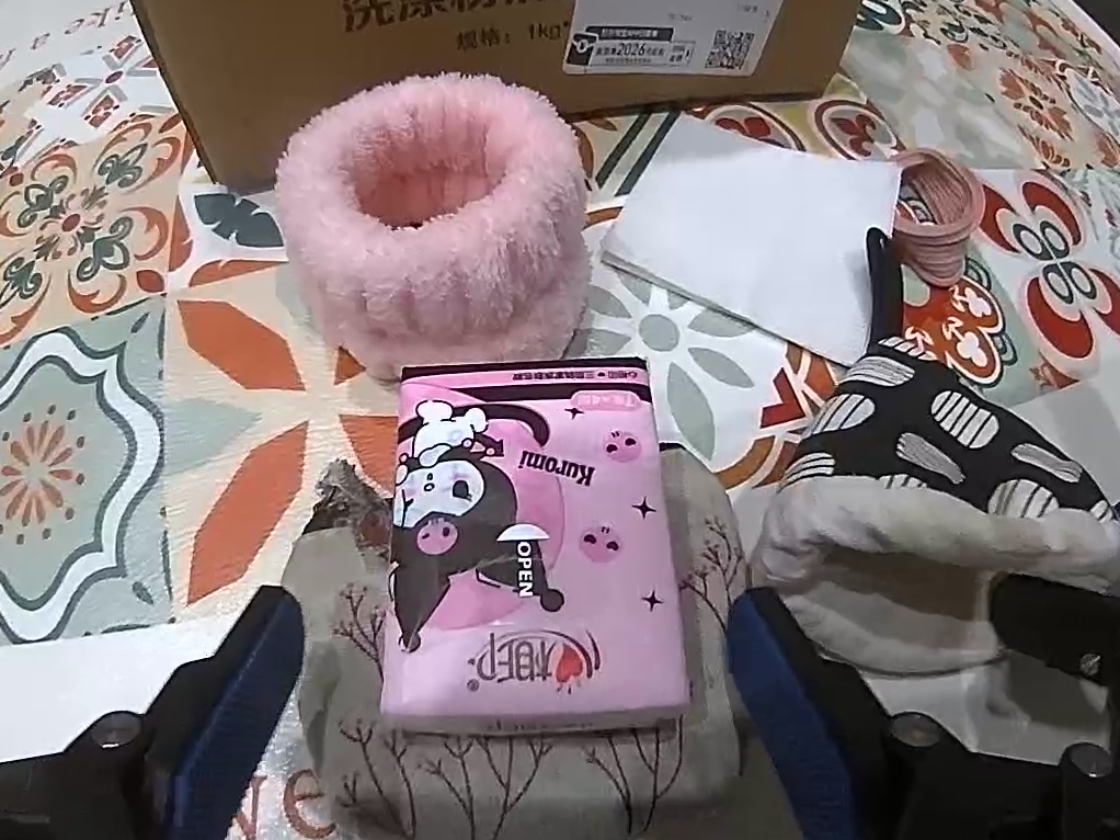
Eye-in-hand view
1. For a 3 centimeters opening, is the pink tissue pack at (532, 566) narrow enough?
No
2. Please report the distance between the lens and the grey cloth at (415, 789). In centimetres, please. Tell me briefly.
I'd say 10.4 centimeters.
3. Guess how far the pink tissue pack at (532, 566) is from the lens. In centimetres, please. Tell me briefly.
Its depth is about 11.1 centimeters.
